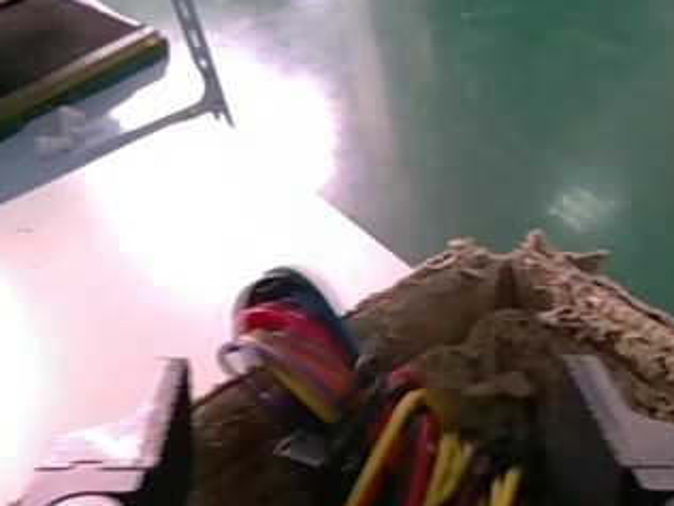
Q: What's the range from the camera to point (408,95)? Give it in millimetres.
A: 2428 mm or so.
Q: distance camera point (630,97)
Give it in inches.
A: Around 85.6 in.
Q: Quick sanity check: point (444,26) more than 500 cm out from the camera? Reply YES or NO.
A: NO
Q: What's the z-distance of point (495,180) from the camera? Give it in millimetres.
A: 2023 mm or so.
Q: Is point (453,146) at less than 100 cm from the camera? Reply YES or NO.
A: NO
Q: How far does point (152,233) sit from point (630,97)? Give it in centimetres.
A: My estimate is 165.5 cm.
